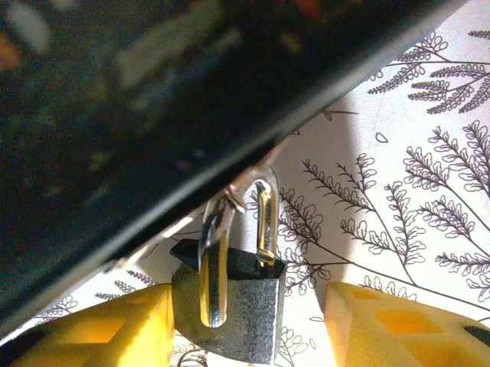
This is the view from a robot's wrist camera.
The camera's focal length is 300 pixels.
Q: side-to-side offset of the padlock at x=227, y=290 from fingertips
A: That's 7 millimetres left.
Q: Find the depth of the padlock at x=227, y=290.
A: The camera is 80 millimetres from the padlock at x=227, y=290.
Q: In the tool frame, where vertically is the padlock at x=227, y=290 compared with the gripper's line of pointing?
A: A correction of 11 millimetres up.
